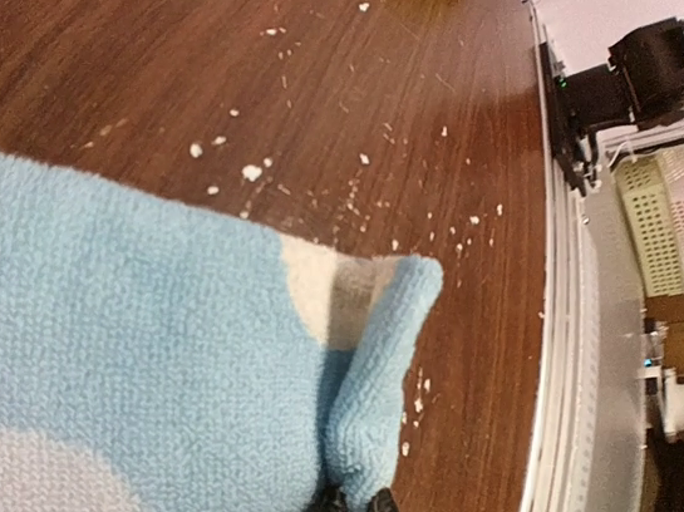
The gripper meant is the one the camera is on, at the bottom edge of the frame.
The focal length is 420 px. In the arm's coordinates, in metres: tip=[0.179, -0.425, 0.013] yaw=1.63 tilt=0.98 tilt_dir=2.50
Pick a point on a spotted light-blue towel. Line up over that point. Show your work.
Spotted light-blue towel: at (162, 369)
Where the gripper would land: (330, 501)
Offset right in the image ~ -0.050 m
Offset up in the image ~ 0.030 m
Image right, in the arm's axes = (cos(yaw), sin(yaw)) = (cos(1.63), sin(1.63)) = (-0.059, 0.998)
Image up, in the arm's axes = (-sin(yaw), cos(yaw)) = (-0.998, -0.059)
Move = offset right * image right + offset up * image up = -0.050 * (-0.059, 0.998) + 0.030 * (-0.998, -0.059) = (-0.027, -0.052) m
New position = tip + move = (0.179, -0.425) + (-0.027, -0.052) = (0.152, -0.477) m
Length of the move = sqrt((-0.027)**2 + (-0.052)**2) = 0.059 m
Lined up to begin with (within 0.02 m)? 0.059 >= 0.02, so no
